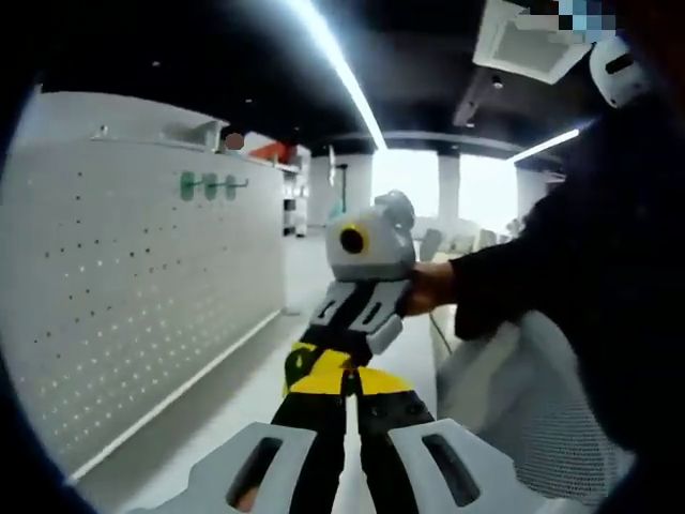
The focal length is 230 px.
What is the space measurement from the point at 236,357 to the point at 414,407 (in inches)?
16.22

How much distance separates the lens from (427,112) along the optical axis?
3422 millimetres

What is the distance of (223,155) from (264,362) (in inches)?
14.90

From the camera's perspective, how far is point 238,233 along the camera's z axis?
1.311 ft

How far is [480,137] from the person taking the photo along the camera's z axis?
3652 millimetres

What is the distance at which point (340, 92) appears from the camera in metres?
2.847

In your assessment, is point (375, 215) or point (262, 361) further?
point (262, 361)

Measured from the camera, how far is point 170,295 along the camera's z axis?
25.3cm

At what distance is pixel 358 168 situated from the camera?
5050 mm

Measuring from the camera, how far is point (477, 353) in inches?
11.23

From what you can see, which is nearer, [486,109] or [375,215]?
[375,215]

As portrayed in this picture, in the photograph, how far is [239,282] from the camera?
1.362 feet

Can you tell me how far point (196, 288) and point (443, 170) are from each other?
551.4cm

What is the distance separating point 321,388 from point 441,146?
566.9 centimetres

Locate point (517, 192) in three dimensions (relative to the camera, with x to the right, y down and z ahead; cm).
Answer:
(426.7, -173.3, 428.3)

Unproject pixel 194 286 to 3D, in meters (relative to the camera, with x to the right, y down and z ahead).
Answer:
(-0.239, 0.039, 0.300)

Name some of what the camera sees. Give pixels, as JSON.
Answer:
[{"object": "dark sleeve", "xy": [557, 236]}]

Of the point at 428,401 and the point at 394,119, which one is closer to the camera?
the point at 428,401
